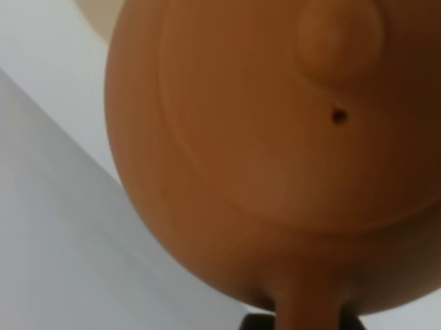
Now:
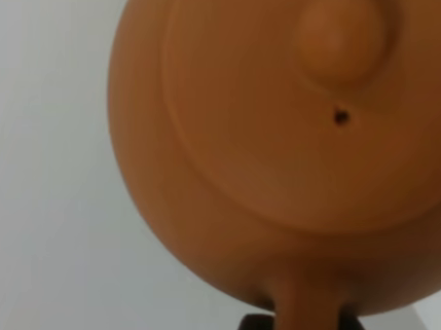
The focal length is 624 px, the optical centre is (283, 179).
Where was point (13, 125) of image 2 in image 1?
out of view
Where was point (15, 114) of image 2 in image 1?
out of view
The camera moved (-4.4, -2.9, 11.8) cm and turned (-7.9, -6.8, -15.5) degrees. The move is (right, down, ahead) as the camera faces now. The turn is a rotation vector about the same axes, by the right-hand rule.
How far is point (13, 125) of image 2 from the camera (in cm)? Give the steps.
Match in image 1: out of view, so can't triangulate
Estimated depth: about 34.7 cm
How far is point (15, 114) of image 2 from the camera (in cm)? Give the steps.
Match in image 1: out of view, so can't triangulate
Estimated depth: about 34.6 cm
